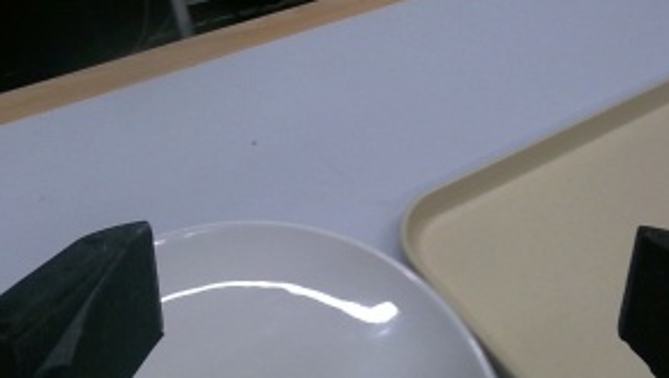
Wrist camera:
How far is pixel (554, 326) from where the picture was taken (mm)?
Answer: About 192 mm.
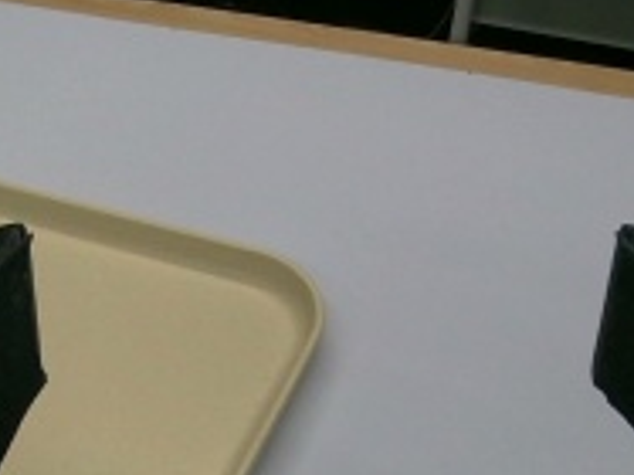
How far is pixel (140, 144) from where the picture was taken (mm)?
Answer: About 364 mm.
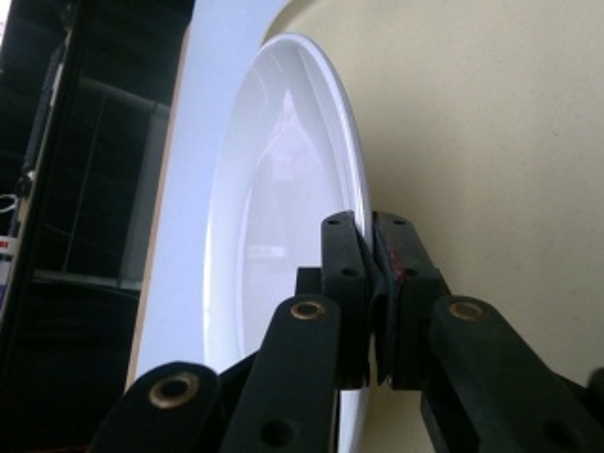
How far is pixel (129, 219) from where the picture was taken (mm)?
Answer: About 1674 mm.
